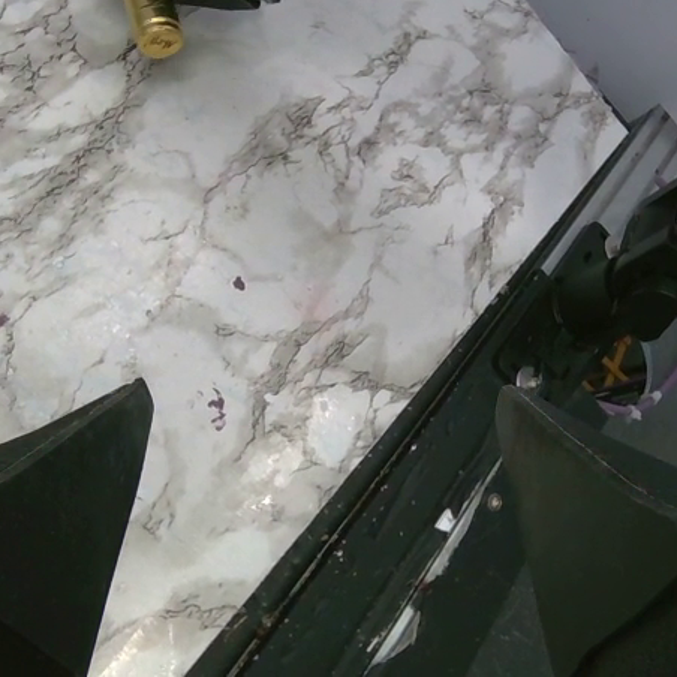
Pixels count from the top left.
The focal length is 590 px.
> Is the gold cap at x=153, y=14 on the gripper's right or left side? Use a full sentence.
To line up with the gold cap at x=153, y=14, the gripper must shift left.
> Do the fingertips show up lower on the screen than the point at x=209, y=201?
Yes.
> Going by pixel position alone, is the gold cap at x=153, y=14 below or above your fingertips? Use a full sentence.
The gold cap at x=153, y=14 appears above the fingertips in the camera image.
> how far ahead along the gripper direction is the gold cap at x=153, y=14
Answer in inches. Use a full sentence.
Only counting the approach direction, the gold cap at x=153, y=14 is forward of the fingertip plane by 10.9 inches.
